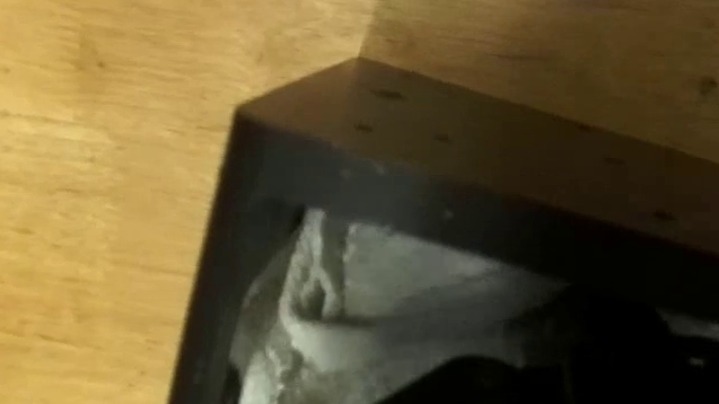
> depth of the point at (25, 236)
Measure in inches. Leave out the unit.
10.8
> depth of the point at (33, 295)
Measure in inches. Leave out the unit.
11.0
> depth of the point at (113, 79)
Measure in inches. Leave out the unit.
10.2
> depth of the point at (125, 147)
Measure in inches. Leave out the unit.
10.4
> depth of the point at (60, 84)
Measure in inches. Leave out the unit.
10.3
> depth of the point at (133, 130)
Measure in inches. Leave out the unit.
10.3
